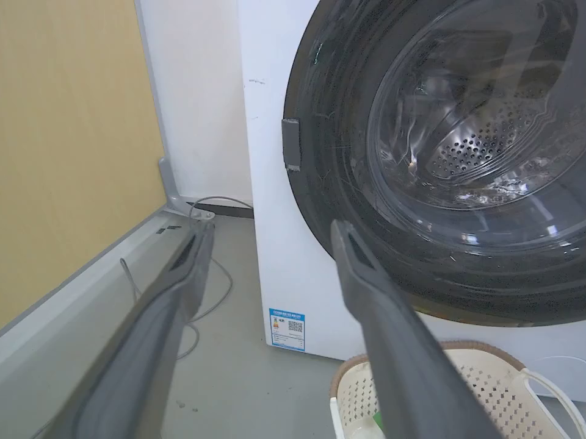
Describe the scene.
A white front-loading washing machine stands on a grey floor, with a cream basket in front of it at the lower right. To the left is a yellowish panel with a light grey frame, and a thin cable lies on the floor. Two dark gripper fingers reach in from the bottom.
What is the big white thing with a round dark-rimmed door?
A front-loading washing machine.
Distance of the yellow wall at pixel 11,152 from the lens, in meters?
Estimated at 0.562 meters.
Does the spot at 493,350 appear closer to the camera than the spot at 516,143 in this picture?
no
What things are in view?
A washing machine, a laundry basket, a cable, a yellowish panel, a grey floor and two gripper fingers are in view.
